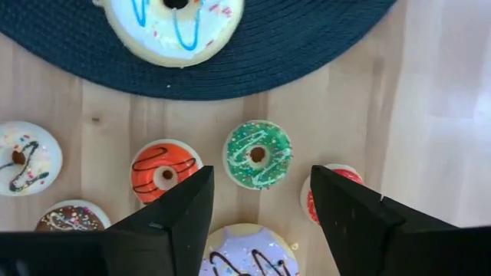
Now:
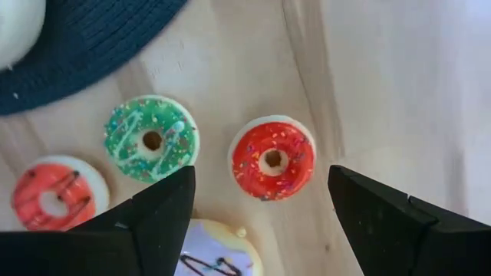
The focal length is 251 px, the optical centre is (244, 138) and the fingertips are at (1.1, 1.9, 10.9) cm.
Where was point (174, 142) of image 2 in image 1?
[279, 161]
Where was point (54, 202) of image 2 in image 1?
[163, 176]
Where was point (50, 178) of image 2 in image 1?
[178, 157]
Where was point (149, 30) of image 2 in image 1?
[284, 78]
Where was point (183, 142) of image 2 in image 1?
[285, 163]
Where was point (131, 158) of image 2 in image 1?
[243, 162]
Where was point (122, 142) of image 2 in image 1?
[242, 149]
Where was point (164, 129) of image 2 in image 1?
[276, 150]
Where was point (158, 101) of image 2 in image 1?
[279, 129]
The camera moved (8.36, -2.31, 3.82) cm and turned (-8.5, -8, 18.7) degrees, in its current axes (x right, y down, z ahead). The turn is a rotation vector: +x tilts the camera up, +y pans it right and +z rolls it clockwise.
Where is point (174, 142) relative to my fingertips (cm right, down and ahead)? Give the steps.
In image 1: (279, 161)
Lens distortion: small
Without the rotation = (279, 161) rotated by (8.5, 8, -18.7) degrees = (315, 106)
Disparity in x = 315 - 174 = 141 px
Pixels from centre = 315 - 244 = 71 px
Depth = (focal length * move right - pixels from centre * move ahead) / disparity = (251 * 8.36 - 71 * 3.82) / 141 = (2098.36 - 271.22) / 141 = 1827.14 / 141 = 13.0 cm
Right of the camera = (x - centre x) * depth / focal length = (174 - 244) * 13.0 / 251 = -3.6 cm
Down from the camera = (y - centre y) * depth / focal length = (142 - 138) * 13.0 / 251 = 0.2 cm
Offset = (right, down, depth) - fingertips = (-3.6, 0.2, 13.0) - (1.1, 1.9, 10.9) = (-4.7, -1.7, 2.1) cm
Is that point where the fingertips would close? no
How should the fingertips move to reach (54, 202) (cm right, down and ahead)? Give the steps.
In image 1: (163, 176)
Lens distortion: small
Without the rotation = (163, 176) rotated by (8.5, 8, -18.7) degrees = (210, 156)
Disparity in x = 210 - 54 = 156 px
Pixels from centre = 210 - 244 = -34 px
Depth = (focal length * move right - pixels from centre * move ahead) / disparity = (251 * 8.36 - (-34) * 3.82) / 156 = (2098.36 - (-129.88)) / 156 = 2228.24 / 156 = 14.3 cm
Right of the camera: about -11.0 cm
Down from the camera: about 3.7 cm
Offset = (right, down, depth) - fingertips = (-11.0, 3.7, 14.3) - (1.1, 1.9, 10.9) = (-12.1, 1.8, 3.4) cm
Is that point where the fingertips would close? no
